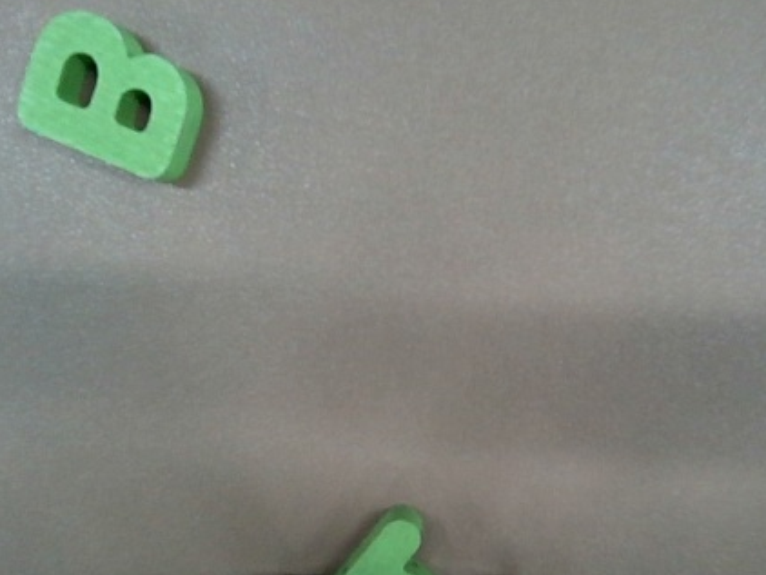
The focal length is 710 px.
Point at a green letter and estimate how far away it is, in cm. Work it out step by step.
Position in the image: (102, 98)
Edge pixels: (31, 59), (198, 129)
Apparent span = √((198 - 31)² + (129 - 59)²) = 181 px
Actual span ≈ 3.3 cm
Distance from the camera = focal length · actual span / apparent span = 710 · 3.3 / 181 = 12.9 cm
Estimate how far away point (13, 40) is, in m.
0.138
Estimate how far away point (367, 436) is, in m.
0.151
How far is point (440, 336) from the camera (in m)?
0.146
